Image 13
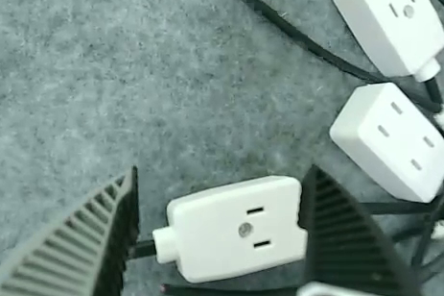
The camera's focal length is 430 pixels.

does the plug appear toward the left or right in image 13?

right

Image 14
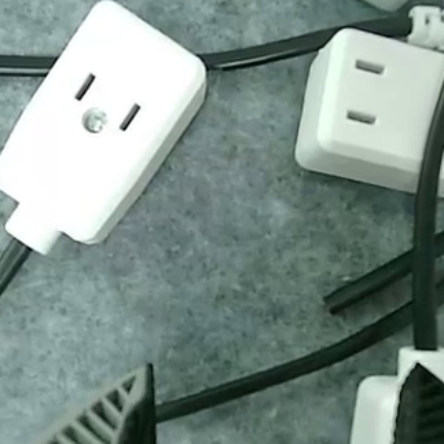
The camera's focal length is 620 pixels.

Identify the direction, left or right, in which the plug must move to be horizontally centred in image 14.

right

